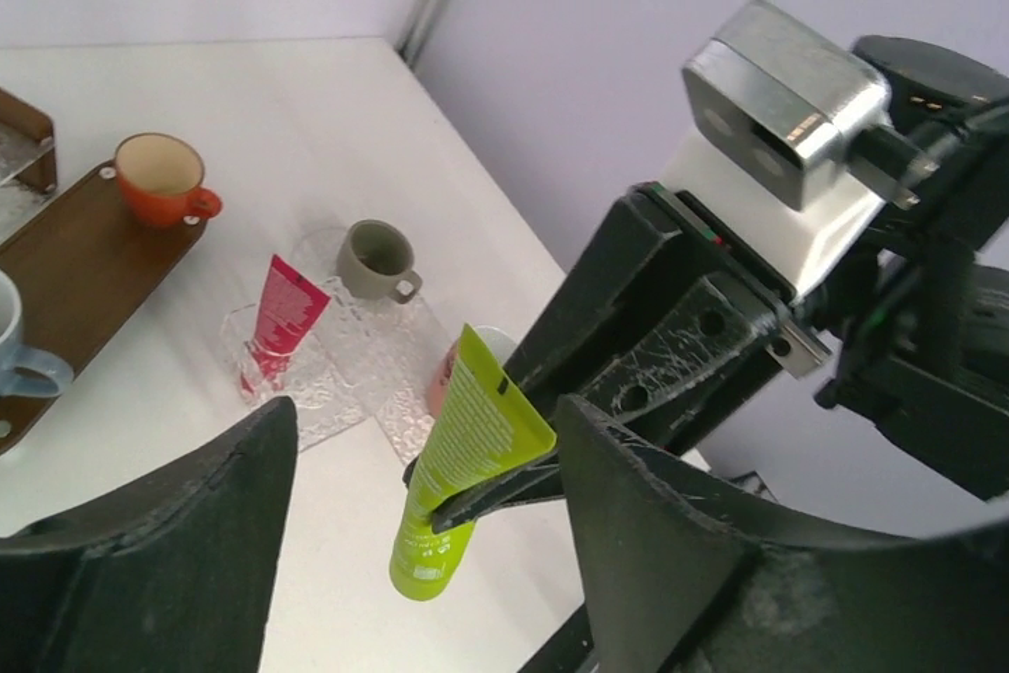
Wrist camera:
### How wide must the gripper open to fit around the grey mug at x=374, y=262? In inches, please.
2.7 in

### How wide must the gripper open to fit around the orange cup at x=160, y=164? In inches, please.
2.6 in

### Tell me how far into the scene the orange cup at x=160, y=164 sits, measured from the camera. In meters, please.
Looks like 0.474 m.

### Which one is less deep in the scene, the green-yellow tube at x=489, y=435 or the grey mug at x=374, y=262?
The closer one is the green-yellow tube.

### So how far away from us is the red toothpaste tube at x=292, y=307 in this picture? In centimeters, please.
The camera is 39.9 cm from the red toothpaste tube at x=292, y=307.

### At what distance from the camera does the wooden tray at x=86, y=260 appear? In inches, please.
That's 18.2 in.

